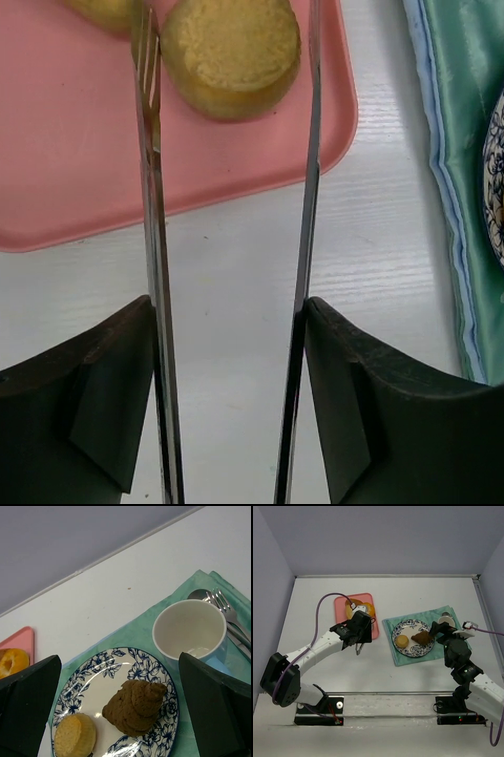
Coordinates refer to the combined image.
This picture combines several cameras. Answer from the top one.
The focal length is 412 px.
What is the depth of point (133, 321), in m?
0.116
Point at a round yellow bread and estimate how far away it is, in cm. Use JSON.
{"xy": [229, 54], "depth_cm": 18.0}
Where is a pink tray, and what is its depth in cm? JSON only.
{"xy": [34, 137], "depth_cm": 21.3}
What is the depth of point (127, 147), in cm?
21.8
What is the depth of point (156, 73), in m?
0.211
